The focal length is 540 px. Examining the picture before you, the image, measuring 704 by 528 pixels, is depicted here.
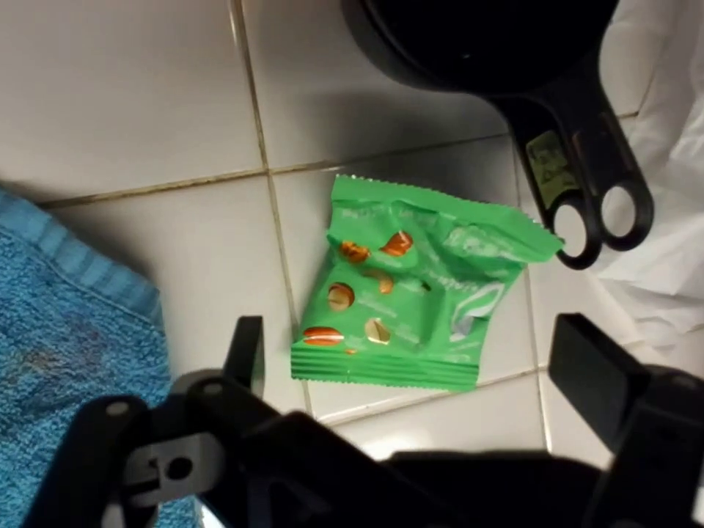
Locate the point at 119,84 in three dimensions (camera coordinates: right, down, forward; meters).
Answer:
(-0.086, -0.066, 0.193)

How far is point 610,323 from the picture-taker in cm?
26.7

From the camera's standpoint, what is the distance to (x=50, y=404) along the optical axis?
18.9 cm

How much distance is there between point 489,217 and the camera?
0.19m

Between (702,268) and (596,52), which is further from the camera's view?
(702,268)

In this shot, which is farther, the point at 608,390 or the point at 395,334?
the point at 395,334

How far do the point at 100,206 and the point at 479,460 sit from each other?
0.16 metres

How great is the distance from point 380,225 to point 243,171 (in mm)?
59

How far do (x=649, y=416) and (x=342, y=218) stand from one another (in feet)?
0.40

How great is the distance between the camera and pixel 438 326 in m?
0.21

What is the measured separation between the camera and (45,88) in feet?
0.61

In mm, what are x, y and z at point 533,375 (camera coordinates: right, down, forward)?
(84, 52, 258)

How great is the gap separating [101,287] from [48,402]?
0.05m

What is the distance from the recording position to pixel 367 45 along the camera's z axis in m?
0.20

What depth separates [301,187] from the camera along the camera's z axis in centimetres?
21.7

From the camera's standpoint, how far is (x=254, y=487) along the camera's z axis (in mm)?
94

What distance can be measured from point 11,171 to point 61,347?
0.07 m

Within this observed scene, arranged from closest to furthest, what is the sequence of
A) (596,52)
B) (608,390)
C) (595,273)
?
(608,390)
(596,52)
(595,273)

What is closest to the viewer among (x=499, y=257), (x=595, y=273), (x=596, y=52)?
(x=596, y=52)

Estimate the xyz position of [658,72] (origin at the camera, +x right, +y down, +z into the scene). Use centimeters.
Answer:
(13.9, -8.7, 25.7)

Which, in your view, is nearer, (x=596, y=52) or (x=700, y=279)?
(x=596, y=52)

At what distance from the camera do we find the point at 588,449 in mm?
272

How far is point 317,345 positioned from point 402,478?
13.5cm
